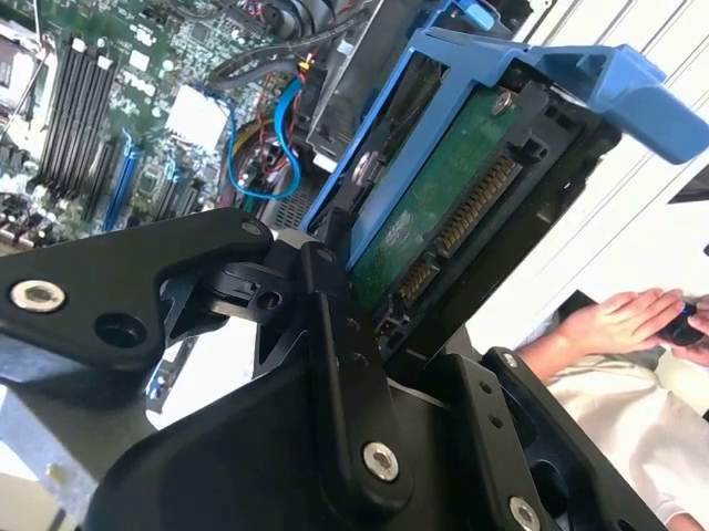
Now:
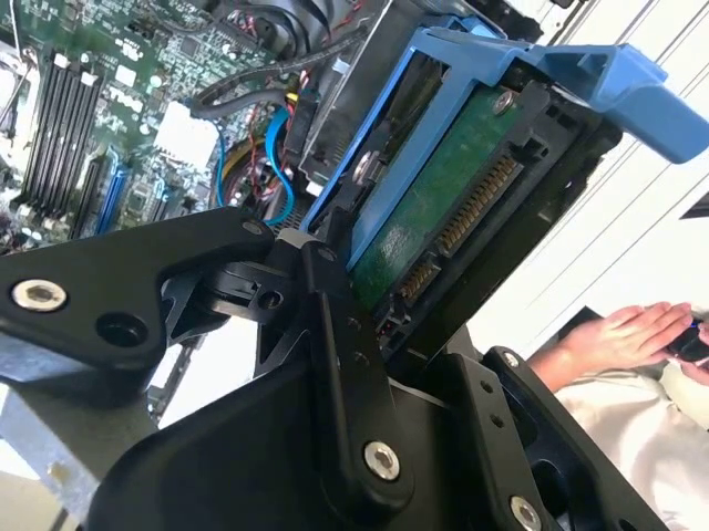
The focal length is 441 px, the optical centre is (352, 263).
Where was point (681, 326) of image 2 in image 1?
[674, 312]
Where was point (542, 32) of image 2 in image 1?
[531, 10]
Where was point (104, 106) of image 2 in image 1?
[118, 90]
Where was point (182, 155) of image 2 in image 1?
[192, 137]
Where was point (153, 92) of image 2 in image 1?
[165, 76]
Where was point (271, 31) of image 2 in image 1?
[278, 18]
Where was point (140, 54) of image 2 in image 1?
[153, 40]
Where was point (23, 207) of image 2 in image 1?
[40, 188]
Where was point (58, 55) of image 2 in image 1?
[76, 40]
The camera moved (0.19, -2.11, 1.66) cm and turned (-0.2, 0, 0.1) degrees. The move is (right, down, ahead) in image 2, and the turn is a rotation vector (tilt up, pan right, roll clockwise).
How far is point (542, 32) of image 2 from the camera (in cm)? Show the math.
Same point in image 1: (531, 10)
Lens distortion: small
Corrected for the turn = (531, 10) rotated by (0.2, 0, -0.1) degrees = (531, 8)
Shift in y = 8 - 32 = -24 px
Pixels from centre = 8 - 263 = -255 px
Depth = (focal length * move down - pixels from centre * move ahead) / shift = (441 * (-2.11) - (-255) * 1.66) / (-24) = (-930.51 - (-423.3)) / (-24) = -507.21 / (-24) = 21.1 cm
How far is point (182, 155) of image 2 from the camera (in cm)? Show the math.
Same point in image 1: (192, 137)
Lens distortion: small
Corrected for the turn = (192, 137) rotated by (0.2, 0, -0.1) degrees = (192, 136)
Shift in y = 136 - 155 = -19 px
Pixels from centre = 136 - 263 = -127 px
Depth = (focal length * move down - pixels from centre * move ahead) / shift = (441 * (-2.11) - (-127) * 1.66) / (-19) = (-930.51 - (-210.82)) / (-19) = -719.69 / (-19) = 37.9 cm
